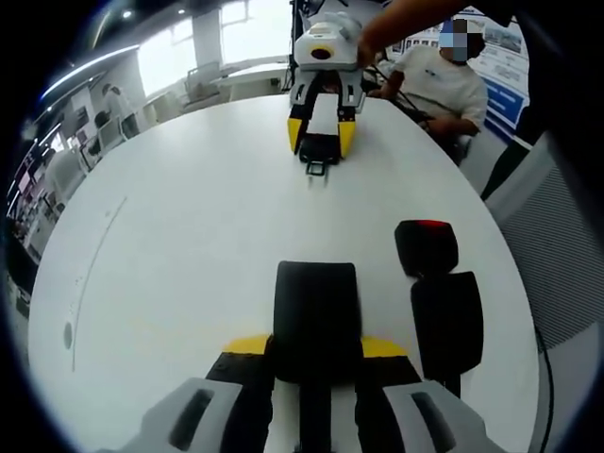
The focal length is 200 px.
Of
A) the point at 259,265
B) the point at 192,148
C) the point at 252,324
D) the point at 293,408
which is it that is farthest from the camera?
the point at 192,148

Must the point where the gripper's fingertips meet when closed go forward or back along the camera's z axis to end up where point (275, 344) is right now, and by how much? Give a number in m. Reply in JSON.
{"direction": "back", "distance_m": 0.019}

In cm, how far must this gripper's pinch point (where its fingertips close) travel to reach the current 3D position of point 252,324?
4.8

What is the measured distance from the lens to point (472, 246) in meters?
0.171

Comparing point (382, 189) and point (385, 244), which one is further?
point (382, 189)

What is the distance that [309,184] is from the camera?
0.217 m

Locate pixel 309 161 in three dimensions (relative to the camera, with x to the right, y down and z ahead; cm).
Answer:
(-0.3, -10.1, 23.3)

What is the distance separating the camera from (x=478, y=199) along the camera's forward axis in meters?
0.220

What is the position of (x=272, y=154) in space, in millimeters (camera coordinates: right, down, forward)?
(-55, -126, 257)

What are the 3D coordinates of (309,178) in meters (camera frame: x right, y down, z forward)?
(-0.003, -0.075, 0.223)

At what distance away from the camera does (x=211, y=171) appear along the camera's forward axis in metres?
0.239

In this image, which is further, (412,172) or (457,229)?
(412,172)

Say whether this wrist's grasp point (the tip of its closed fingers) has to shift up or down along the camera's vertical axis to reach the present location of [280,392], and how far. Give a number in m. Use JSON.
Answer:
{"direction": "down", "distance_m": 0.038}

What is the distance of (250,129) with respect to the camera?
12.46 inches

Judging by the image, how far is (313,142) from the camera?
0.232m

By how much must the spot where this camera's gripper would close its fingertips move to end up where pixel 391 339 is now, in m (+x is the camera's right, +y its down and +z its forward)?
(0.054, 0.010, 0.009)

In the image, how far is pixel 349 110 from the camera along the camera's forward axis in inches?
8.43

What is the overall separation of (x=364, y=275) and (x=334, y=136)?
190 millimetres

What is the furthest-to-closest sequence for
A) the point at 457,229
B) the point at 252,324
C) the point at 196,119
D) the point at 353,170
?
the point at 196,119 > the point at 353,170 > the point at 457,229 > the point at 252,324

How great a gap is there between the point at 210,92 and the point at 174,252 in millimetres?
2576

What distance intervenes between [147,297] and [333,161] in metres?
0.256

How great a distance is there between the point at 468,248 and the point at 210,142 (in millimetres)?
419

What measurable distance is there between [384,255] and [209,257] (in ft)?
0.503

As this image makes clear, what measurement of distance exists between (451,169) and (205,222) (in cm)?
36.6

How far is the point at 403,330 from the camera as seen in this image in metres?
0.128

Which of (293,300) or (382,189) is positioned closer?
(293,300)

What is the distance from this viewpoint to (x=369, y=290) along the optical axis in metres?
0.147
